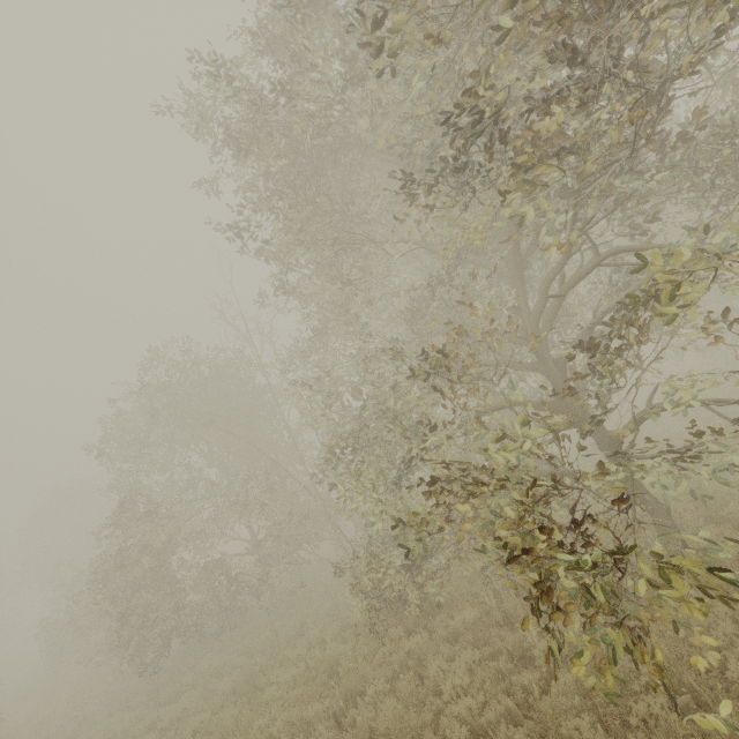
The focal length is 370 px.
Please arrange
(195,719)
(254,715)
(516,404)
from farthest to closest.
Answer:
(195,719), (254,715), (516,404)

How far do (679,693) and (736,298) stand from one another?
63.5 ft

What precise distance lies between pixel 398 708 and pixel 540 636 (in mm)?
2876

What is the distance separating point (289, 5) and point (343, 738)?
1284cm

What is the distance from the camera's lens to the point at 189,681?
12.5 metres

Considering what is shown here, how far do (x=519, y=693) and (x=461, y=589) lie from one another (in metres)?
3.87

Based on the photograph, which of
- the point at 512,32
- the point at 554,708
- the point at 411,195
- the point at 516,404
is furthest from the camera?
the point at 516,404

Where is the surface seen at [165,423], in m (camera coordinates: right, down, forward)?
(-9.24, 2.43, 16.75)

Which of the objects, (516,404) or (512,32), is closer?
(512,32)

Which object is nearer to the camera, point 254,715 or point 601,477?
point 601,477

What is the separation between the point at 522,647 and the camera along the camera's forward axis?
7238 millimetres

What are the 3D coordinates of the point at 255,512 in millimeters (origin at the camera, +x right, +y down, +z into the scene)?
(-4925, 6175, 16000)

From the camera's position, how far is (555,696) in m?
5.60

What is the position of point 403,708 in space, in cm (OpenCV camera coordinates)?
(65, 642, 700)

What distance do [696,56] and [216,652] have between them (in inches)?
775

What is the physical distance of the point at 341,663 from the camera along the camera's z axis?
904cm

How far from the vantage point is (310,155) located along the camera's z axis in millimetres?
8312

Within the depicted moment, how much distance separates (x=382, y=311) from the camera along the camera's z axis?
14586 millimetres

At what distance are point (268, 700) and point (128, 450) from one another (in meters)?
12.9

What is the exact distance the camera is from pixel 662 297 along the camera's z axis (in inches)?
135

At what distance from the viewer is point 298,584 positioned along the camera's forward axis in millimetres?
14312

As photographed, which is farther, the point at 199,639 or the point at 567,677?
the point at 199,639
